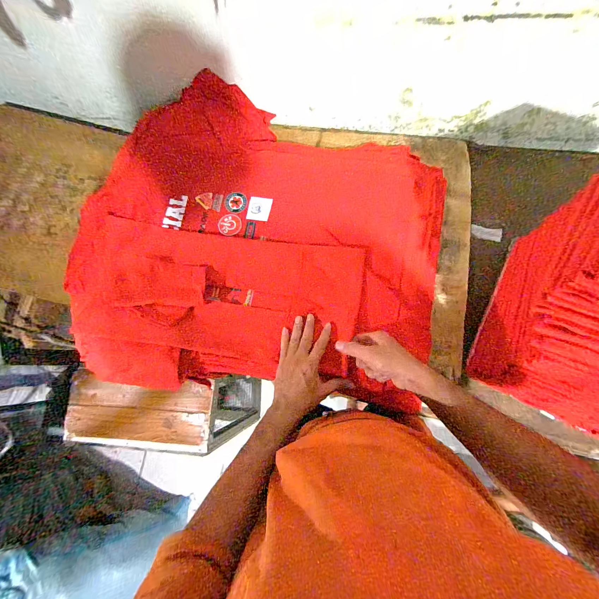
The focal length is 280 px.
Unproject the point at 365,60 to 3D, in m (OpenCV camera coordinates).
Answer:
(0.131, -0.472, 0.559)

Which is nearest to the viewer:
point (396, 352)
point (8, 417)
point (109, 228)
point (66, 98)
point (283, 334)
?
point (396, 352)

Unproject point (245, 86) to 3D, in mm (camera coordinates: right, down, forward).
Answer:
(-124, -489, 649)

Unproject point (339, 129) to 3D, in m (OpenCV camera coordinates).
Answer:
(0.099, -0.416, 0.693)

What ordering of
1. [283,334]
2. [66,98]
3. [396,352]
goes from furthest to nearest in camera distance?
[66,98] → [283,334] → [396,352]

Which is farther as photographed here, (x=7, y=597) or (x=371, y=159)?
(x=7, y=597)

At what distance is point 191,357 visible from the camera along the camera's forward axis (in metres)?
0.549

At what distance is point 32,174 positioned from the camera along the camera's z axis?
708mm

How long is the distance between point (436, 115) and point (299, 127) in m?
0.319

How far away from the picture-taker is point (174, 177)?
0.655m

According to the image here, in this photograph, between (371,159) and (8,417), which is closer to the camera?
(371,159)

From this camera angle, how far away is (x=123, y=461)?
54.48 inches

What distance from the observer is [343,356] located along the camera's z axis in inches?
20.00

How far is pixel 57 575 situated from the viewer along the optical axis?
2.778ft

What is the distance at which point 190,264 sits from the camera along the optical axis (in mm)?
602

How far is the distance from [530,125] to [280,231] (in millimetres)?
594

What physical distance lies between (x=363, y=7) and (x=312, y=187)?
0.980ft

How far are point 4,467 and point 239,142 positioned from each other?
1439 mm

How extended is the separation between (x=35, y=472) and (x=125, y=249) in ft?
3.873

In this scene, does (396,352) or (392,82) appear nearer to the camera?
(396,352)

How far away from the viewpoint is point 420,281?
0.560 meters

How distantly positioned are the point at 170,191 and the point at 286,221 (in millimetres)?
281

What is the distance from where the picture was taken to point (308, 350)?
0.505 metres
